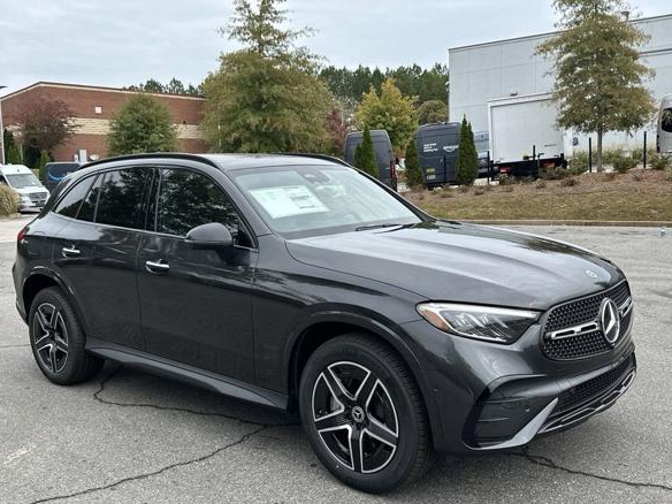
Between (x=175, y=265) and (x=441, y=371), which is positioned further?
(x=175, y=265)

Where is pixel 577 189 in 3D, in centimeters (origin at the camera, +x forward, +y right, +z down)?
(2051, 719, -187)

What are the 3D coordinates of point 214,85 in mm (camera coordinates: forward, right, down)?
(29810, -5299, -7254)

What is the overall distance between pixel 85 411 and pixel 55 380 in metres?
0.71

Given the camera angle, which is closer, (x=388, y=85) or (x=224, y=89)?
(x=224, y=89)

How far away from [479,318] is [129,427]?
2456mm

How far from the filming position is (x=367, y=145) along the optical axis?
25155 mm

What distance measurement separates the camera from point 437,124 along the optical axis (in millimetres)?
29392

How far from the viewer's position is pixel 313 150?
33.1 meters

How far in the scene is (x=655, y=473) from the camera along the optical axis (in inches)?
136

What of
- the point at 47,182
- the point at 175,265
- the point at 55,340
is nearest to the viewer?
the point at 175,265

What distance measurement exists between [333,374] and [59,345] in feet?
8.79

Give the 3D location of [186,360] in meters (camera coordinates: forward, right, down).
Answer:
(4.11, -0.90, 0.66)

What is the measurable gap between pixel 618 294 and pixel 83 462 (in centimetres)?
302

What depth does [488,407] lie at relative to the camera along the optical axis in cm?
291

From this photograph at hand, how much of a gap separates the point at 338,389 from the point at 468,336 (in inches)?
29.4

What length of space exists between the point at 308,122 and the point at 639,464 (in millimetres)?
28188

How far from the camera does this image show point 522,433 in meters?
2.93

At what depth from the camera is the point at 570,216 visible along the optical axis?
56.4 feet

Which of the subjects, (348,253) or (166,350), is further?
(166,350)

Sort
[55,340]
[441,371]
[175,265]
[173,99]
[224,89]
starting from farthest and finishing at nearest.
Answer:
1. [173,99]
2. [224,89]
3. [55,340]
4. [175,265]
5. [441,371]

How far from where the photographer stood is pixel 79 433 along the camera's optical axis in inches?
165

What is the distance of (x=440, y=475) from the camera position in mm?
3485
